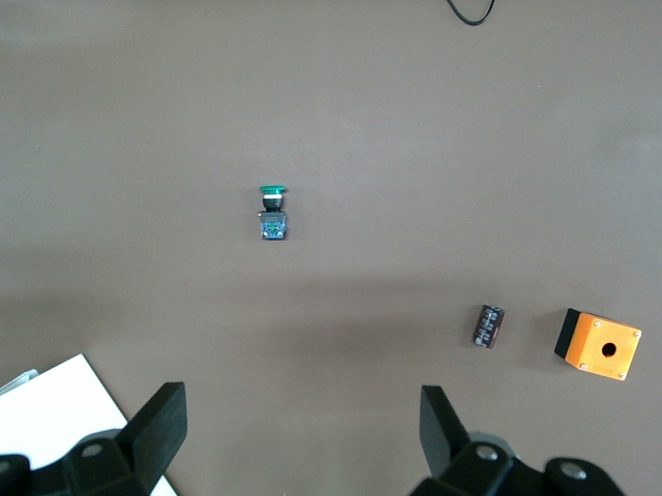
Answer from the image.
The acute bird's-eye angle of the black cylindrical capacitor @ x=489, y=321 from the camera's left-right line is 71 degrees.
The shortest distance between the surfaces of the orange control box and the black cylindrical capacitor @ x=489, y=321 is 10 centimetres.
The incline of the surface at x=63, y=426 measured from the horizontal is 79 degrees.
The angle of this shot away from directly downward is 6 degrees.
